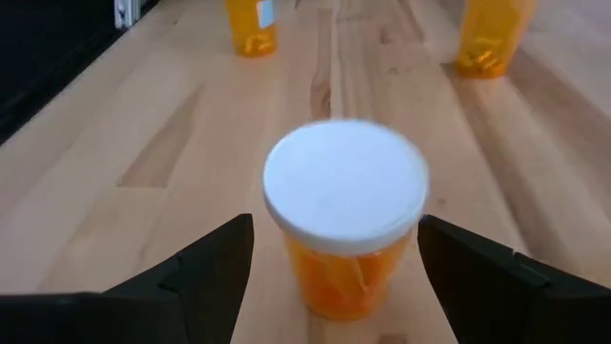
For alignment with the bottle @ (497, 18), is a left correction of the hand required? Answer: No
How far is the white cap @ (347, 172) from my fingertips? Answer: 31 millimetres
Where is the bottle @ (497, 18) vertically relative to where my hand is pointing, in the wrist camera image? Answer: 80 millimetres up
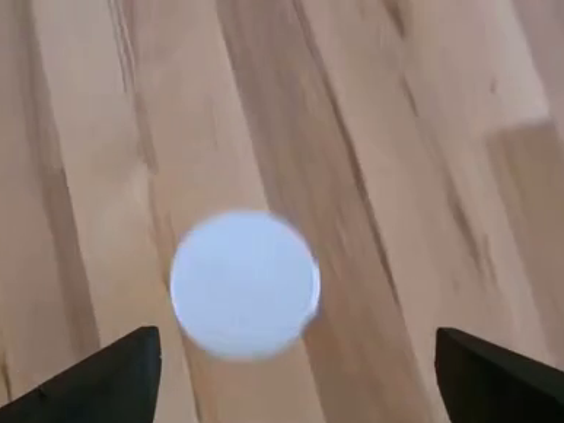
For alignment with the white cap @ (244, 267), is a left correction of the hand required? Answer: Yes
Where is the white cap @ (244, 267) vertically relative to where my hand is pointing, in the wrist camera image? Answer: 4 millimetres up
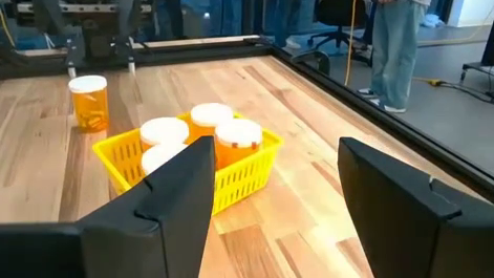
For alignment with the basket @ (241, 178), is a left correction of the hand required? Answer: Yes
Where is the basket @ (241, 178) vertically relative to where my hand is pointing, in the wrist camera image? Answer: 131 millimetres down
